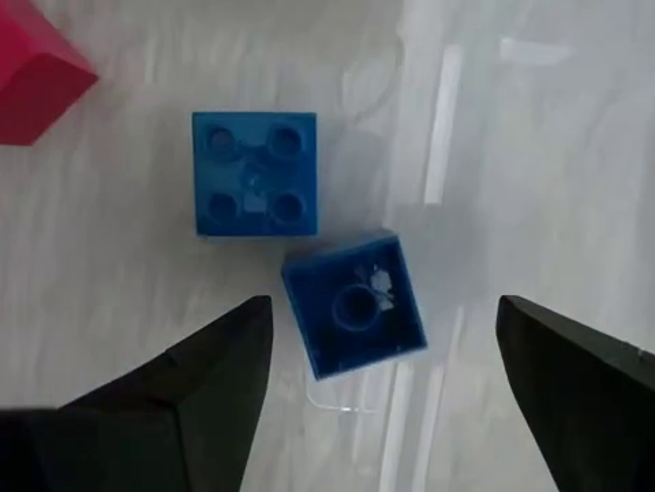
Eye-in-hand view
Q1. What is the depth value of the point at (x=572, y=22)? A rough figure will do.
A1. 14cm

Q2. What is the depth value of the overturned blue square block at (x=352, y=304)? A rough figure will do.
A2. 13cm

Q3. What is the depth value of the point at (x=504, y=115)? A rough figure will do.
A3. 14cm

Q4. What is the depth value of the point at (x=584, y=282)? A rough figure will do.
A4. 15cm

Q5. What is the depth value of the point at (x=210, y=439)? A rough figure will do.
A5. 7cm

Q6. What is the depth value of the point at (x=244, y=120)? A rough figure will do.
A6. 11cm

